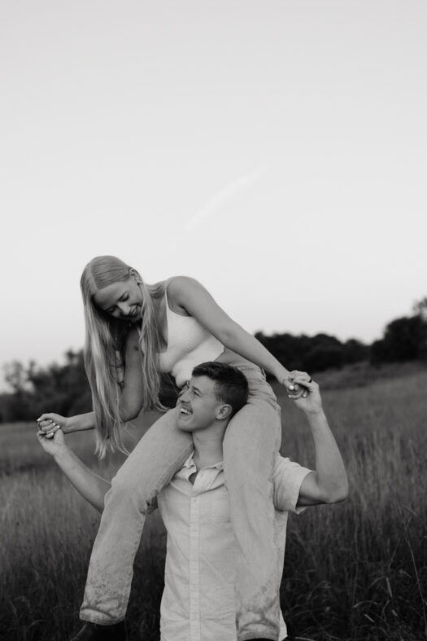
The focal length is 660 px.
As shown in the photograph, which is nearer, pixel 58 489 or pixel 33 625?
pixel 33 625

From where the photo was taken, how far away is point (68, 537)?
5344mm

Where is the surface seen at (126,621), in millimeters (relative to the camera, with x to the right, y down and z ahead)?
(-534, 1843, 4072)

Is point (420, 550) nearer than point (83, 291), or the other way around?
point (83, 291)

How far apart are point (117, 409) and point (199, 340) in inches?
20.9

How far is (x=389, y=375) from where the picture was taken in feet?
84.3

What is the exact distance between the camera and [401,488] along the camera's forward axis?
5.47 m

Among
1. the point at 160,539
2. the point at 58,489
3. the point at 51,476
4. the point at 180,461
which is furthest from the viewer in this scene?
the point at 51,476

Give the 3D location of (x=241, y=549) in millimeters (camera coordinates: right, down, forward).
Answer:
(98, 788, 2286)

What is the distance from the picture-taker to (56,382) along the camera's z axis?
152ft

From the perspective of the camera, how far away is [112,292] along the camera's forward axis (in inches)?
128

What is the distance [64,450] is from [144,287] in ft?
2.89

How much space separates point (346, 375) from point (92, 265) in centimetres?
2325

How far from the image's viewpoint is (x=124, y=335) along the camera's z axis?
350cm

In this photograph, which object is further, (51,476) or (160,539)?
(51,476)

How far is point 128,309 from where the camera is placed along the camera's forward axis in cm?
327

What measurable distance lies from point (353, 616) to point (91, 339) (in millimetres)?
2296

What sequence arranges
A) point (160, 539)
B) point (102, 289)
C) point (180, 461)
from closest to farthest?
point (180, 461) → point (102, 289) → point (160, 539)

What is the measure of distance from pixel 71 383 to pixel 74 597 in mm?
38893

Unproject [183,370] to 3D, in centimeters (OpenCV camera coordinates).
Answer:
(-15, 24, 325)

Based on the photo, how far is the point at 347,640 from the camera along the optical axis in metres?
3.76

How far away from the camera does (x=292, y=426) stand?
40.0ft

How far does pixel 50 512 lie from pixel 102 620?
3.84 metres
